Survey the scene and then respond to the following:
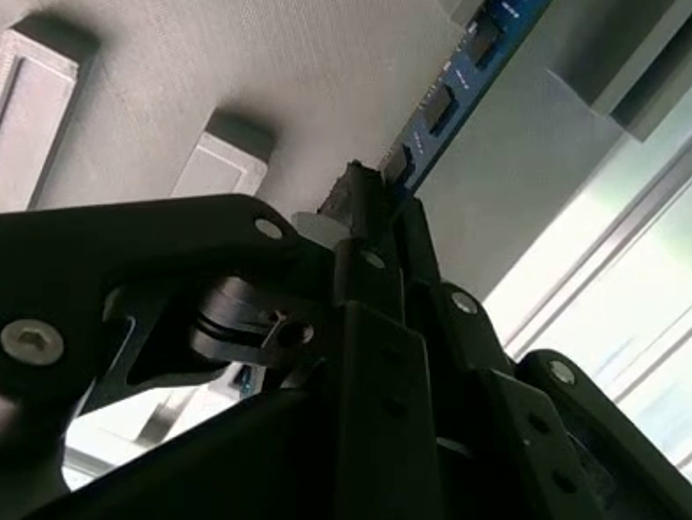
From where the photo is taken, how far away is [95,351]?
0.256 ft

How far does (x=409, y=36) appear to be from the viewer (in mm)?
160

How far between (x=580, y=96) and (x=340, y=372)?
96mm

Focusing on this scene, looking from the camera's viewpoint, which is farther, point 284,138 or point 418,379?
point 284,138

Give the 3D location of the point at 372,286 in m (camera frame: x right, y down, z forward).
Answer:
(0.004, 0.004, 0.116)

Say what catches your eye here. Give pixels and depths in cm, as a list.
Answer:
- ram (500, 13): 13.6 cm

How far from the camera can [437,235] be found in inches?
7.39

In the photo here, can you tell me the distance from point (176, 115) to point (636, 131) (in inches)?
4.10

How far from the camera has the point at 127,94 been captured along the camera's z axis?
16.5cm

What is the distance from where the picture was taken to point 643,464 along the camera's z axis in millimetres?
105

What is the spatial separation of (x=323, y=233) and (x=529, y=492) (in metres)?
0.069

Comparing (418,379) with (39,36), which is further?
(39,36)

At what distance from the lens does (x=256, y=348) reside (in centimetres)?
11.0

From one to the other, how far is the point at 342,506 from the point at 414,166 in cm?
9.8

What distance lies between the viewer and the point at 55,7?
15.5cm

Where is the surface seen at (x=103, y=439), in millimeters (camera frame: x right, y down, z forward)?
(-83, 61, 235)

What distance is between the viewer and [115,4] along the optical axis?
0.508 ft

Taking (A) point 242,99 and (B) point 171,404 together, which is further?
(B) point 171,404
